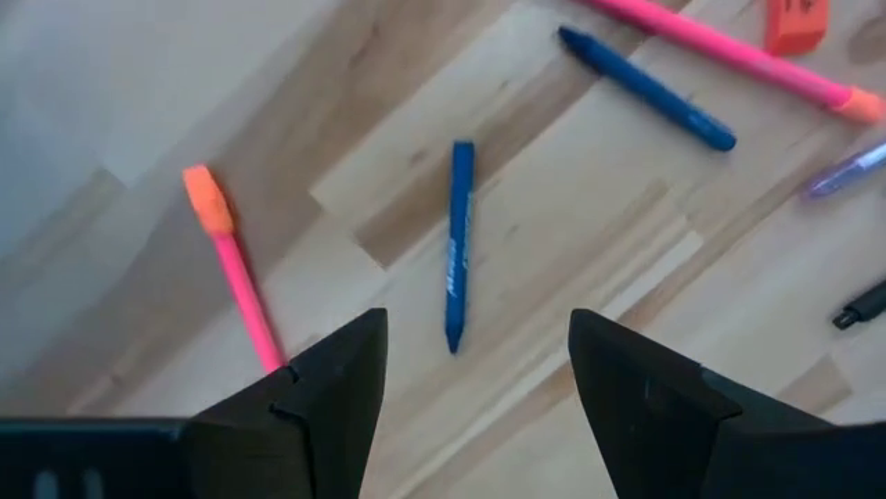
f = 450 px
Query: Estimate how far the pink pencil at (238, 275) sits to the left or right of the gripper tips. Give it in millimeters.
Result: The sideways correction needed to align the end effector with the pink pencil at (238, 275) is 89 millimeters left.
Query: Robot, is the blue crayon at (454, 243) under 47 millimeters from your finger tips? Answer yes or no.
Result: No
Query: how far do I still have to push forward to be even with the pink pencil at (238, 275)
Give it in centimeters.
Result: Only counting the approach direction, the pink pencil at (238, 275) is forward of the fingertip plane by 6.0 centimeters.
